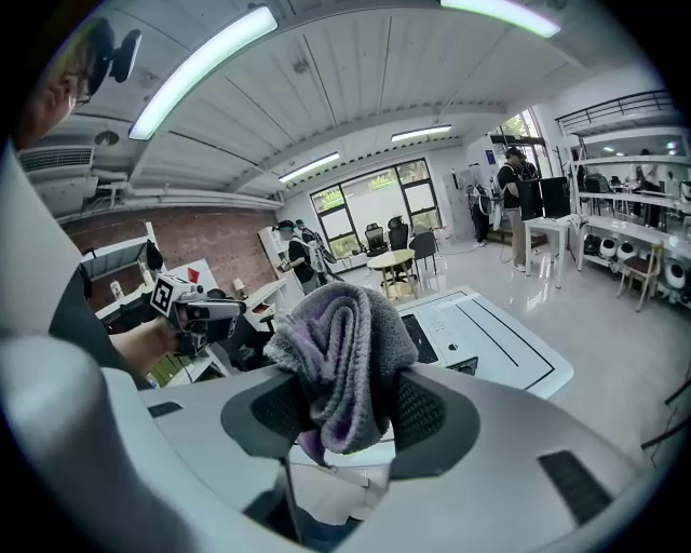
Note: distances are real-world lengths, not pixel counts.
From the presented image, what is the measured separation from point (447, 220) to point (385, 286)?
370.4cm

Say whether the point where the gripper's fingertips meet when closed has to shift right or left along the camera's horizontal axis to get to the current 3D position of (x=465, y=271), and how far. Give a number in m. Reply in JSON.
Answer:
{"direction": "right", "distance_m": 2.090}

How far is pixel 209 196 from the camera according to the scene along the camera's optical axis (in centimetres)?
207.8

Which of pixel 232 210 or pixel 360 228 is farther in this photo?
pixel 360 228

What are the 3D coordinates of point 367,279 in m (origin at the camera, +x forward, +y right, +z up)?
(3.877, 0.455, 0.007)

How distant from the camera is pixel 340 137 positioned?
227.0cm

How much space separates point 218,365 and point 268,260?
287.3cm

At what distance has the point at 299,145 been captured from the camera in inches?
91.95

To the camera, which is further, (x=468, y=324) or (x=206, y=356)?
(x=206, y=356)

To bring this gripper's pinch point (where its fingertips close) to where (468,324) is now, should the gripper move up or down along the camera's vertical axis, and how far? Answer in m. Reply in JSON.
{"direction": "down", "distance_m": 0.111}

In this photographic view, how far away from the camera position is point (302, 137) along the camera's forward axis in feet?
7.329

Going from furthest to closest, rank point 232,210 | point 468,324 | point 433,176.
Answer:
point 433,176, point 232,210, point 468,324

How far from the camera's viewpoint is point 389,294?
204.9 centimetres

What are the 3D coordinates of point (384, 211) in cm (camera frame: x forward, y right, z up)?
(469.8, 110.5, 208.4)

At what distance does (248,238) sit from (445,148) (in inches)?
231.15

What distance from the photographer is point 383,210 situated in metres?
4.697

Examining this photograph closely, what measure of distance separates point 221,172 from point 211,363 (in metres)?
2.999

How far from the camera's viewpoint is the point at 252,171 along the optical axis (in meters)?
2.520

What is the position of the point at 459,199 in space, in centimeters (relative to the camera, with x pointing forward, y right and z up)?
(364.6, 298.1, 216.3)

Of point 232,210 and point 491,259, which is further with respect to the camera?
point 232,210

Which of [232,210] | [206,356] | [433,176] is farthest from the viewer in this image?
[433,176]

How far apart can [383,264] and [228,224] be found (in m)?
3.143

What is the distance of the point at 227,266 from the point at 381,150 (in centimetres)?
465.7

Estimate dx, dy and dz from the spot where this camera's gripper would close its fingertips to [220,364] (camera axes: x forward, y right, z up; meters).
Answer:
(1.244, -1.343, -0.846)

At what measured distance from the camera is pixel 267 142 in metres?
1.976

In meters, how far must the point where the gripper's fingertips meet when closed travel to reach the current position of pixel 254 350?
1.714

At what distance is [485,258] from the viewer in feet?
8.728
